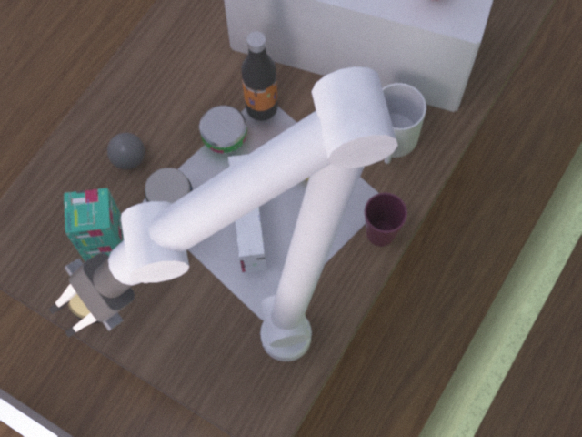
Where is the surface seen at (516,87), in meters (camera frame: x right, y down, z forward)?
(0.593, -0.342, 2.398)

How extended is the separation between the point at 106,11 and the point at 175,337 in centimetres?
125.5

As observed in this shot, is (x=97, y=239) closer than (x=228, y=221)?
No

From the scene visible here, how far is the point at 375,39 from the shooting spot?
5.130 ft

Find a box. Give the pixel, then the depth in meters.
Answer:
[93, 222], 1.418 meters

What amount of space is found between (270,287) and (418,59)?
18.43 inches

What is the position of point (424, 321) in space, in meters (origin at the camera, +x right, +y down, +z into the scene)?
(0.317, 0.245, 2.173)

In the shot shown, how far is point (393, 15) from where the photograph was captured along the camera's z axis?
1.501 meters

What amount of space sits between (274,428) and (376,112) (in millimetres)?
819

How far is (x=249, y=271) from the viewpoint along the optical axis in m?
1.583

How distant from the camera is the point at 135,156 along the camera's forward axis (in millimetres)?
1615

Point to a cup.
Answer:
(384, 218)

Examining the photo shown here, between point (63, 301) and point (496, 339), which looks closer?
point (63, 301)

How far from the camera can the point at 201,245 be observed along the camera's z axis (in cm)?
160.8

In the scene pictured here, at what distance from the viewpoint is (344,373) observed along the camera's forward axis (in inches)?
83.86

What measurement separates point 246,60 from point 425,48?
0.301m

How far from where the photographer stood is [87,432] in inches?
82.14

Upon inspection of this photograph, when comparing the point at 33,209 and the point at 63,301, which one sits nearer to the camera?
the point at 63,301

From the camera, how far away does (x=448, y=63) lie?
5.111 feet
